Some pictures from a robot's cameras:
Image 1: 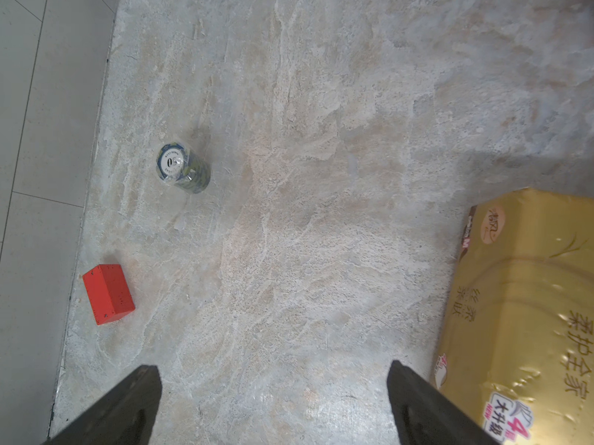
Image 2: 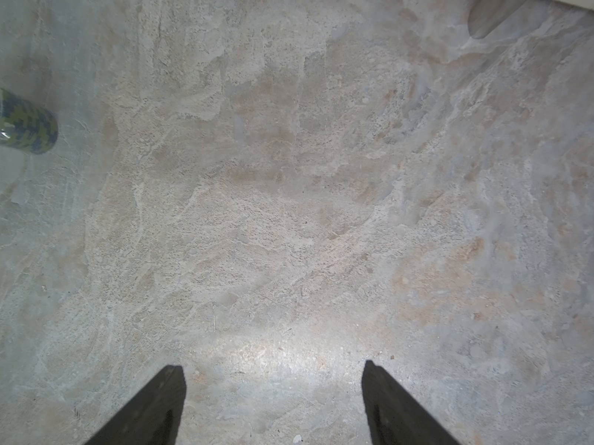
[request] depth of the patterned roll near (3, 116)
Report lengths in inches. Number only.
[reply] 6.2
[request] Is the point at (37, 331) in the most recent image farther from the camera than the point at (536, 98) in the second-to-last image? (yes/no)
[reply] no
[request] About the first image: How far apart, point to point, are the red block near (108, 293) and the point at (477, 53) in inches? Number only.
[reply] 17.0
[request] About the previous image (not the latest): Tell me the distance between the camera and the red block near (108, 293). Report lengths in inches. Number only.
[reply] 9.9
